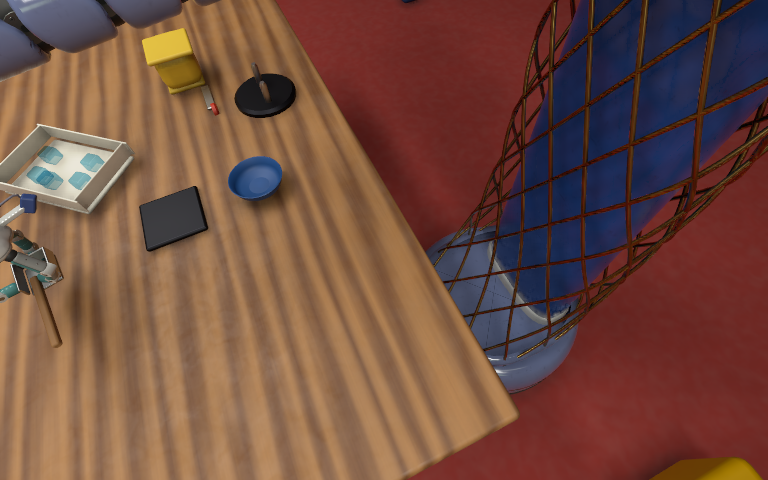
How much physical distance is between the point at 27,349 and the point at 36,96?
713 mm

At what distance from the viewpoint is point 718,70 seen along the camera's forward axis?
0.505 m

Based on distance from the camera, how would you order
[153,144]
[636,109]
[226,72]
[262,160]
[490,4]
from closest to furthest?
[636,109] → [262,160] → [153,144] → [226,72] → [490,4]

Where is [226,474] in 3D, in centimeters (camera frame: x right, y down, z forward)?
(-22.5, 33.6, 57.2)

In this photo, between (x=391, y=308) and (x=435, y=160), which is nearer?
(x=391, y=308)

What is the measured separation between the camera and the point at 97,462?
1.928ft

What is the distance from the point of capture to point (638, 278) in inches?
60.24

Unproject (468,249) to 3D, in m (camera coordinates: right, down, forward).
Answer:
(0.253, 0.029, 1.199)

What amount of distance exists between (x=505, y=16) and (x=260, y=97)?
2.080 m

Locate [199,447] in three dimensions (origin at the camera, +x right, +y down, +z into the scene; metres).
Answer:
(-0.273, 0.307, 0.592)

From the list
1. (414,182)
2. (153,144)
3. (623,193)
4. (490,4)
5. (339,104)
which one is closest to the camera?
(623,193)

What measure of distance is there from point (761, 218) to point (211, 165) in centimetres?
207.4

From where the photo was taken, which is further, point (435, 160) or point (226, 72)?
point (435, 160)

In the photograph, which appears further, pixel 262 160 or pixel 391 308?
pixel 262 160

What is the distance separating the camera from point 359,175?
84.4 centimetres

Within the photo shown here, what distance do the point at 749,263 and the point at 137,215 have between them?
80.71 inches

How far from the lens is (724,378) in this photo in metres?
1.334

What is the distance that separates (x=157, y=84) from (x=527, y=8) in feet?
7.573

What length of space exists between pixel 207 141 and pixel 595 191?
838mm

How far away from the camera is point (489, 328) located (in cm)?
125.4

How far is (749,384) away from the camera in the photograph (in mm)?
1321

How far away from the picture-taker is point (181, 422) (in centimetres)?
61.0

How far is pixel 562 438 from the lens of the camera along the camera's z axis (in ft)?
4.151
